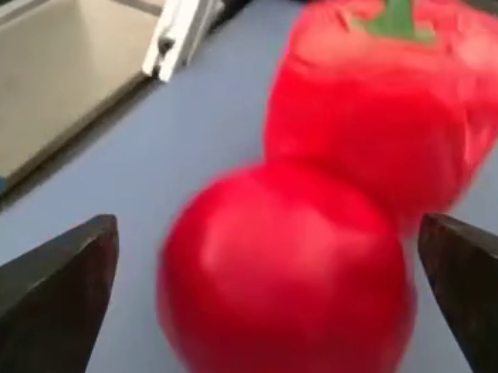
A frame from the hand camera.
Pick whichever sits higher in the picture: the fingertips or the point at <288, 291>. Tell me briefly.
In the picture, the fingertips appear higher than the point at <288, 291>.
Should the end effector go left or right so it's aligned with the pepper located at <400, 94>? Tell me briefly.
The pepper located at <400, 94> lies to the gripper's right.
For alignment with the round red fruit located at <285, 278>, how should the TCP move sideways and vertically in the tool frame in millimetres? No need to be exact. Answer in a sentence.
The in-plane displacement between the gripper axis and the round red fruit located at <285, 278> amounts to 2 millimetres to the right and 1 millimetre down.
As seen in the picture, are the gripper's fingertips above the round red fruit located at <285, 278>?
Yes.
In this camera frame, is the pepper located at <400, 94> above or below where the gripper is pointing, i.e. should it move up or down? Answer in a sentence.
As shown by the wrist cam, the gripper reaches the pepper located at <400, 94> in aim by moving up.
